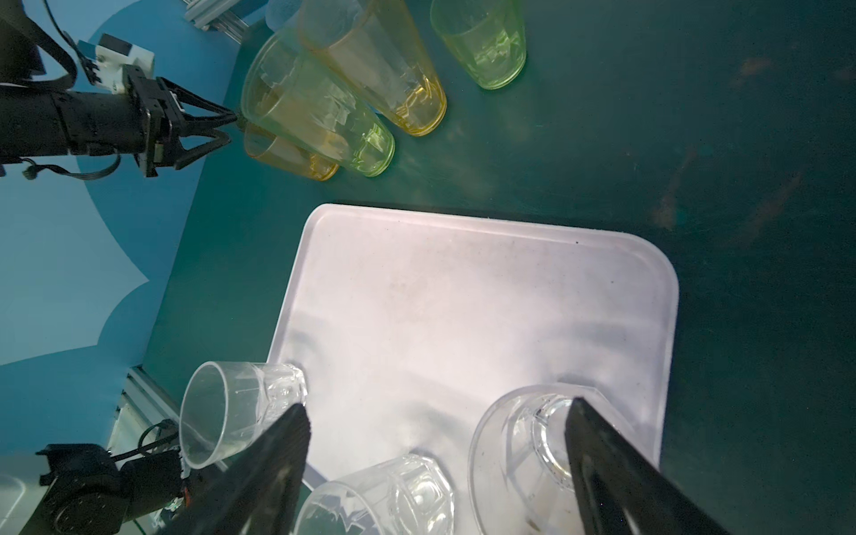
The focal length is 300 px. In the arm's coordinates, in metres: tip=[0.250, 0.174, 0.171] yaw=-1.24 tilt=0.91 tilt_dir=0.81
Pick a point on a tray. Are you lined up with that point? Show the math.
Tray: pixel (438, 310)
Going straight down, the gripper lands at: (534, 376)
Offset right in the picture ≈ -0.080 m
Offset up in the picture ≈ 0.050 m
Picture right, in the arm's axes = (cos(yaw), sin(yaw)) = (cos(-1.24), sin(-1.24)) = (0.325, -0.946)
Picture up, in the arm's axes = (-sin(yaw), cos(yaw)) = (0.946, 0.325)
Move = offset right × picture right + offset up × picture up = -0.080 × (0.325, -0.946) + 0.050 × (0.946, 0.325) = (0.021, 0.092) m
New position = tip + move = (0.250, 0.174) + (0.021, 0.092) = (0.271, 0.266) m
Distance to move = √(0.021² + 0.092²) = 0.094 m
Lined up (within 0.02 m)? 0.094 ≥ 0.02, so no
